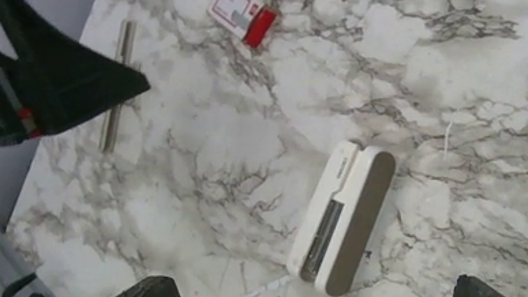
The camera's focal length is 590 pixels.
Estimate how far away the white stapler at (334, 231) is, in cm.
38.5
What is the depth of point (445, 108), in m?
0.389
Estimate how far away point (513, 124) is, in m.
0.357
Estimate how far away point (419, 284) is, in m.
0.375
